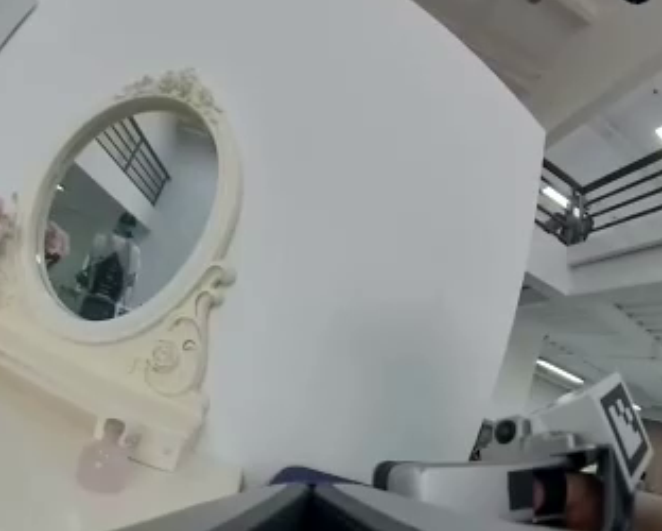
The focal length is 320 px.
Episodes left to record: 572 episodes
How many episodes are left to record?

There are 572 episodes left to record.

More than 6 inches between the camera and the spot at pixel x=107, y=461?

yes

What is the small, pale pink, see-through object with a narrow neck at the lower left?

It looks like a small pink glass bottle.

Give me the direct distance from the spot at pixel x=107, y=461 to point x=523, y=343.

roughly 193.4 inches

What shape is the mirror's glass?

The mirror's glass is oval.

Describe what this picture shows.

A cream dressing table with an ornate mirror stands against a white wall, with part of a gripper along the bottom edge and a railed upper level off to the right.

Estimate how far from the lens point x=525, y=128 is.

roughly 39.3 inches

